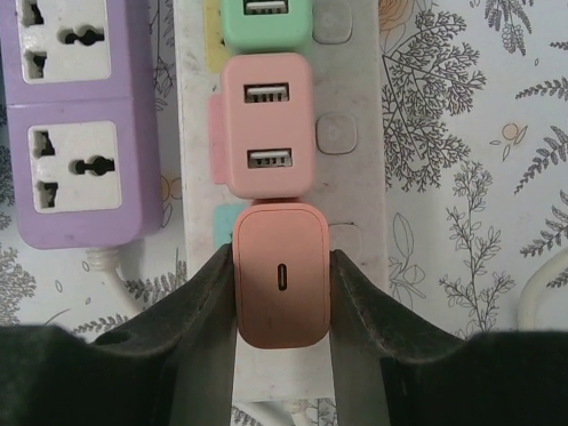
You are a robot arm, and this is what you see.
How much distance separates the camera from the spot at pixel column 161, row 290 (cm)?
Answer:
20.7 cm
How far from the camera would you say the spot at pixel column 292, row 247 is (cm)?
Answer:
12.8 cm
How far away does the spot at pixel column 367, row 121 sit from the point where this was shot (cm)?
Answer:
17.3 cm
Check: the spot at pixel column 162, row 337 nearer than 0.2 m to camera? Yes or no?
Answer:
Yes
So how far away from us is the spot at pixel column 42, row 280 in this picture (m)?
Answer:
0.206 m
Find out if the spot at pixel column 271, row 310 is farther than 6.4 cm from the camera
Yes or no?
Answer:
Yes
